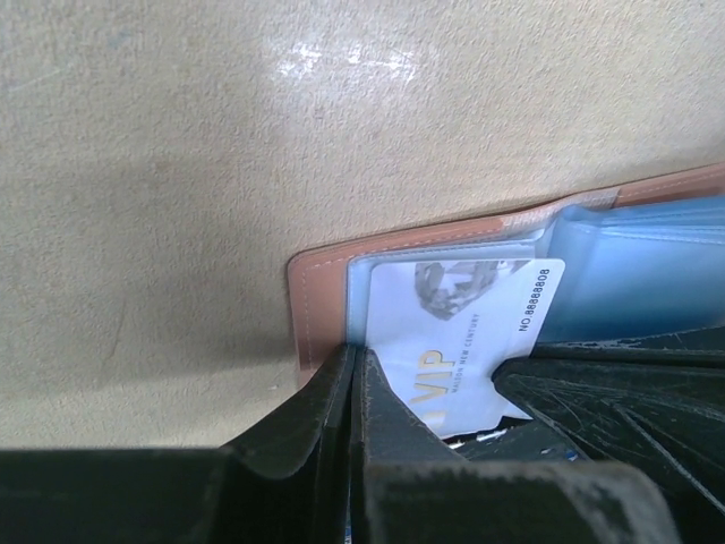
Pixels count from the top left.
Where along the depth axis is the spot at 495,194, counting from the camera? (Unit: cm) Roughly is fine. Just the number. 13
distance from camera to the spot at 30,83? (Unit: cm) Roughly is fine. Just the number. 8
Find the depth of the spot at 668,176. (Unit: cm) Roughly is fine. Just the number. 15
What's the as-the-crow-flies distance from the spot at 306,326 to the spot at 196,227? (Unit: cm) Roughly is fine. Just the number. 4
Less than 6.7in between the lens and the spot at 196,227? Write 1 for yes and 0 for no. 1
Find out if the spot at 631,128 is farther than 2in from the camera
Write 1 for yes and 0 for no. 1
